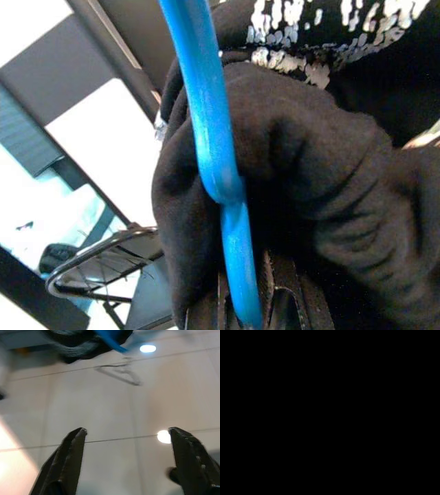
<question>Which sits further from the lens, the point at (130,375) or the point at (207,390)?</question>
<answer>point at (130,375)</answer>
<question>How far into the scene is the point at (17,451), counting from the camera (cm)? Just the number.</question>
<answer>93.1</answer>
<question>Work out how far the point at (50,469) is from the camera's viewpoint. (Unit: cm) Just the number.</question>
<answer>7.1</answer>
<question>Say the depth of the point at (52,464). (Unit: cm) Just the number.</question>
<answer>7.5</answer>
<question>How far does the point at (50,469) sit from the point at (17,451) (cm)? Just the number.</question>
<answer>100.9</answer>
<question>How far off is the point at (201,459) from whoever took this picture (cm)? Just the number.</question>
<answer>7.6</answer>
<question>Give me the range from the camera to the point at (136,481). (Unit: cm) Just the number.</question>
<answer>79.2</answer>
